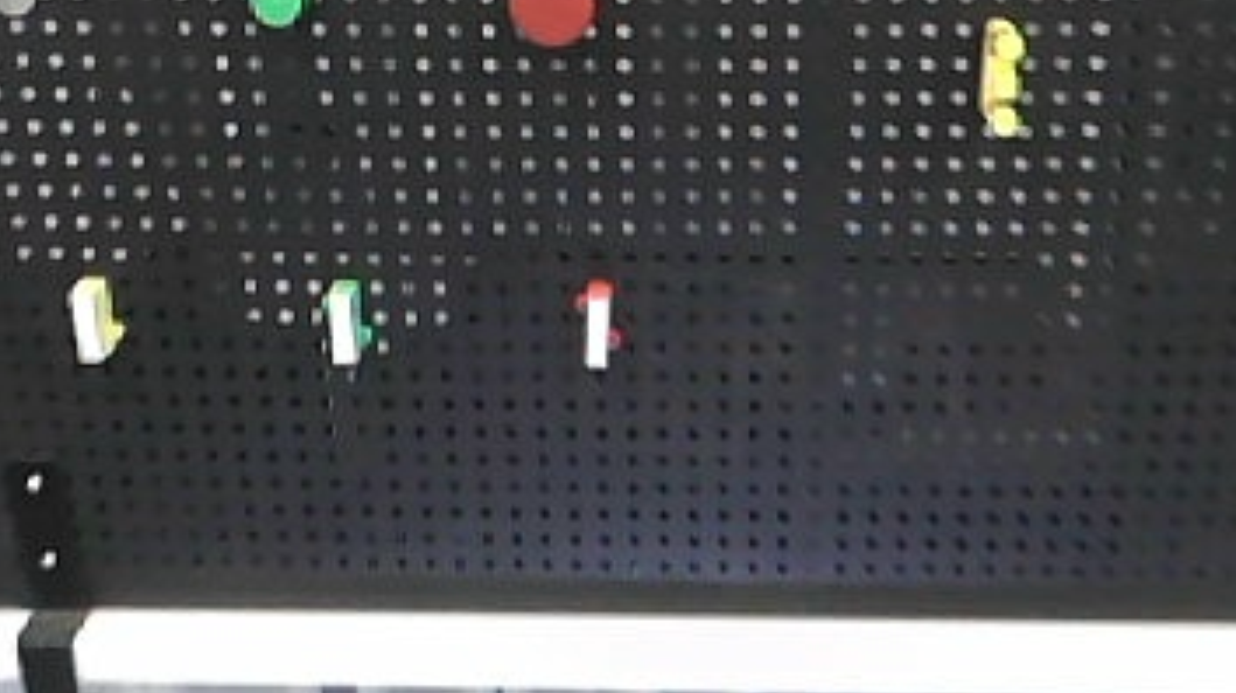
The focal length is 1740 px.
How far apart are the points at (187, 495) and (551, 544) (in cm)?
19.9
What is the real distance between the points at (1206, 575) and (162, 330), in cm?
57.2
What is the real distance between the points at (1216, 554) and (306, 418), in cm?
49.5
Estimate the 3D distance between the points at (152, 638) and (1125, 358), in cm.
54.4
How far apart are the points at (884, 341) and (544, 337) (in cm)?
17.5
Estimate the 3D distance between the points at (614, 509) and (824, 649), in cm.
13.8
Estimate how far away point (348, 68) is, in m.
0.84
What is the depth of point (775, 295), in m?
0.89
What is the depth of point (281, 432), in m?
0.93
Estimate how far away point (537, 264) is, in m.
0.88
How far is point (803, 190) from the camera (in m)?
0.86
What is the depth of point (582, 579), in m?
0.97
